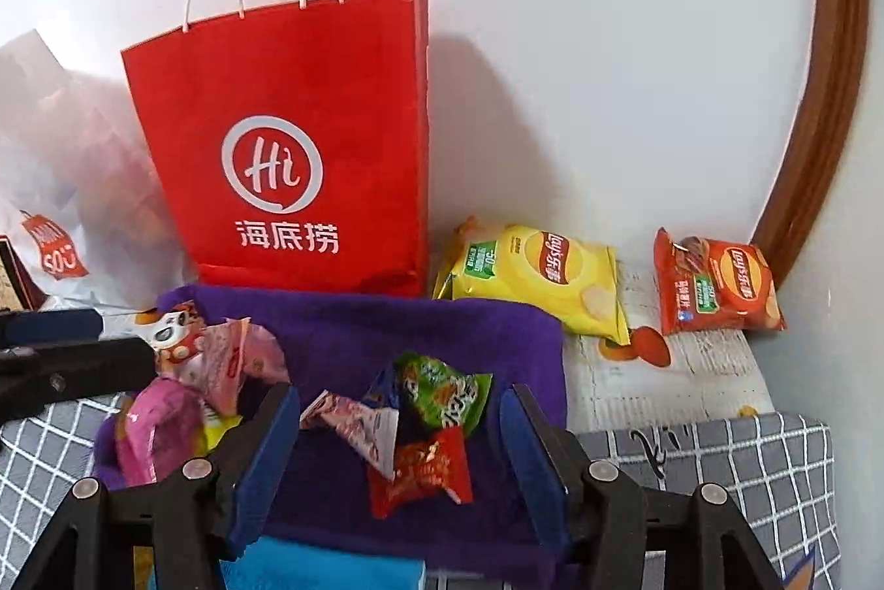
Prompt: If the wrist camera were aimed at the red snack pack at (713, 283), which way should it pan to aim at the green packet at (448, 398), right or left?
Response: left

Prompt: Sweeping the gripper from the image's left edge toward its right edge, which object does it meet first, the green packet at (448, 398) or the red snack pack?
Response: the green packet

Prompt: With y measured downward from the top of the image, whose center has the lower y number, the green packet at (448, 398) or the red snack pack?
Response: the red snack pack

